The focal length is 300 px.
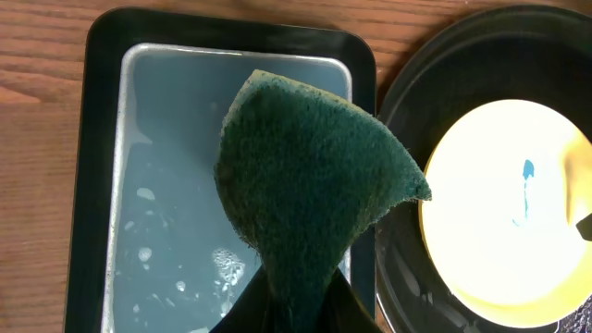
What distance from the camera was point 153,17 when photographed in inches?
8.22

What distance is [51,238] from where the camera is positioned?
203 millimetres

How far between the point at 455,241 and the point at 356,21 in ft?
0.674

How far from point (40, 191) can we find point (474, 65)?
1.182ft

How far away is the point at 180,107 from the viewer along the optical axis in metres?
0.221

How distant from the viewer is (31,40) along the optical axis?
0.211 m

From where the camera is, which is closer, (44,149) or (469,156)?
(44,149)

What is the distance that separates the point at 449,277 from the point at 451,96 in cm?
15.4

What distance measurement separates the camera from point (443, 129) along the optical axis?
260mm

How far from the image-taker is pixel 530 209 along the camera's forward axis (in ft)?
0.886

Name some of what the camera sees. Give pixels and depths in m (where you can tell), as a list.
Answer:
- green sponge (314, 176): 0.075 m
- water-filled teal tray (104, 185)

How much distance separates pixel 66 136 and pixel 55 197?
0.141ft

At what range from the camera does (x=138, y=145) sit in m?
0.214

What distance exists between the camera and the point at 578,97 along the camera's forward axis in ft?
0.947

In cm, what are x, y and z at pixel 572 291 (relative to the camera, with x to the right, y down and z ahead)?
(24.5, 11.2, 26.6)

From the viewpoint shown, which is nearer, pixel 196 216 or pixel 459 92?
pixel 196 216

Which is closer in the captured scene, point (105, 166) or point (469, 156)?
point (105, 166)

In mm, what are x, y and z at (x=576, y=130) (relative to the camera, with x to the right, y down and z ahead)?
(248, -32, 265)
